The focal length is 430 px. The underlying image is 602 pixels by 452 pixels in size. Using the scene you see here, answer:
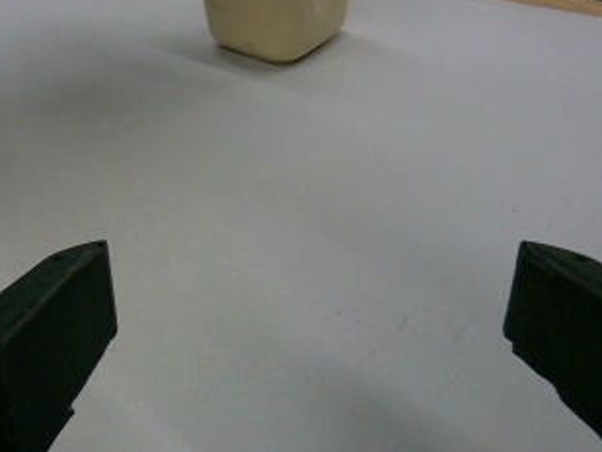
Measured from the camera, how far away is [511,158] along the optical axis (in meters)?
0.217

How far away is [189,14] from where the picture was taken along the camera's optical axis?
35.5 centimetres

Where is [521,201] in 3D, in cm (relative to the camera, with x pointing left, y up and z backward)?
(-9.8, 1.1, -19.7)

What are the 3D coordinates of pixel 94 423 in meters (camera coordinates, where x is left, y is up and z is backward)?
(0.066, -0.063, -0.130)

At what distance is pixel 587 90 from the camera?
0.259 metres

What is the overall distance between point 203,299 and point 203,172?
0.077m

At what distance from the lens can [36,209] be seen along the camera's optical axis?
0.647 ft

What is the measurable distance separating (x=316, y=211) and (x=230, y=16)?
0.163 m

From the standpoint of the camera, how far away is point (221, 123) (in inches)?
9.55

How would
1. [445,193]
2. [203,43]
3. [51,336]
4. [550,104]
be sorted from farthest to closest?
[203,43] → [550,104] → [445,193] → [51,336]

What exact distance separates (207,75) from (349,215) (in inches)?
6.23

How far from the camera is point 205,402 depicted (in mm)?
135

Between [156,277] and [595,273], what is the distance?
0.473ft

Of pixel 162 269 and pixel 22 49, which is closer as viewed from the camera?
pixel 162 269

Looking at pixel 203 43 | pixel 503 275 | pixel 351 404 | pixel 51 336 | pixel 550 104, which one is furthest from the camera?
pixel 203 43

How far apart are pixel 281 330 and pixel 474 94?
191 mm

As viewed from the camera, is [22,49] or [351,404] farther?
[22,49]

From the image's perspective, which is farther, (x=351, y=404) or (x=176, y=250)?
(x=176, y=250)

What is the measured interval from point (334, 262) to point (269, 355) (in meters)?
0.048

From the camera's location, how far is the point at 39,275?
2.88 inches

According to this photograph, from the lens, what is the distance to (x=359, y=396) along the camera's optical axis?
137 millimetres

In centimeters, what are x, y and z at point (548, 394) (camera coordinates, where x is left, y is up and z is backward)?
(-7.7, -5.3, -13.8)

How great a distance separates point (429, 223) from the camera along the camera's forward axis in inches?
7.41
